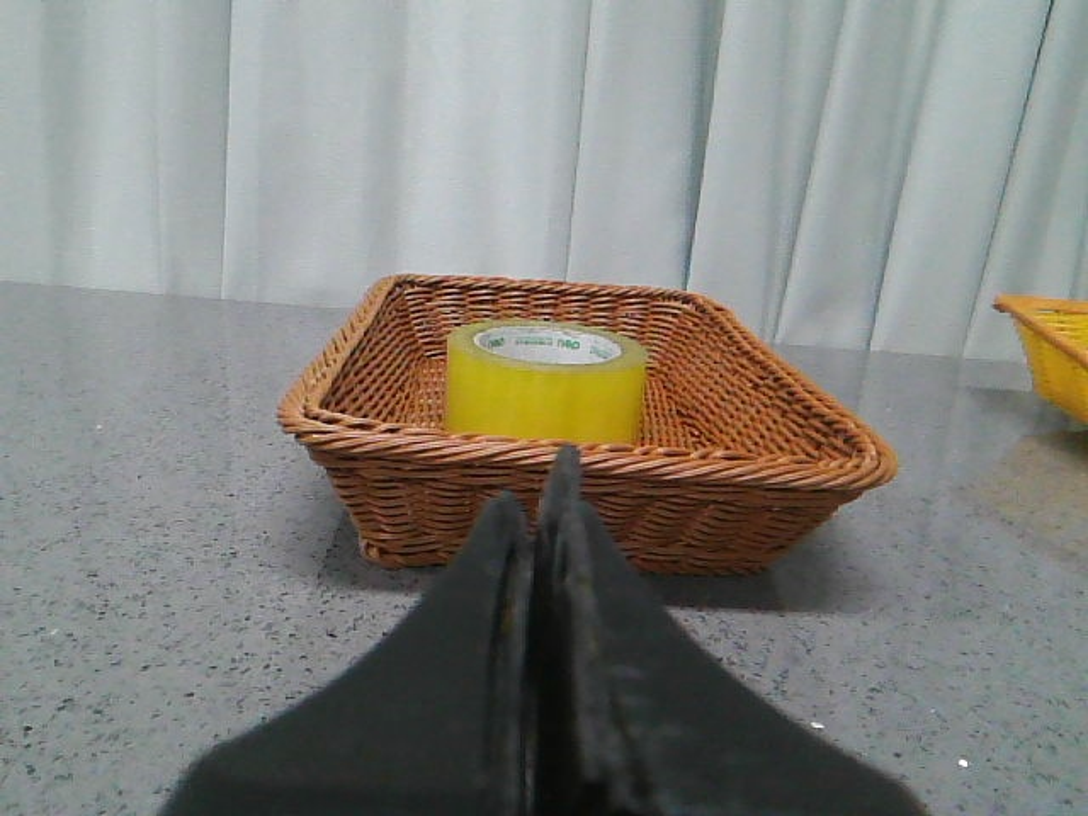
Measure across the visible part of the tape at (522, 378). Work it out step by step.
Actual span ~ 10.4 cm
Opposite edges: (447, 373), (643, 387)
Span in the image = sqrt((643 - 447)**2 + (387 - 373)**2) = 196 px
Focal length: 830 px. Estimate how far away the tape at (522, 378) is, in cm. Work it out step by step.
Depth = focal length * actual span / span in the image = 830 * 10.4 / 196 = 44.0 cm
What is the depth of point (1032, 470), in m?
0.525
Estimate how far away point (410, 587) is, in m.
0.327
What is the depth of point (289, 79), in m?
0.722
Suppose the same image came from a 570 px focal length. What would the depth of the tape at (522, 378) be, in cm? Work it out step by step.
Depth = focal length * actual span / span in the image = 570 * 10.4 / 196 = 30.2 cm
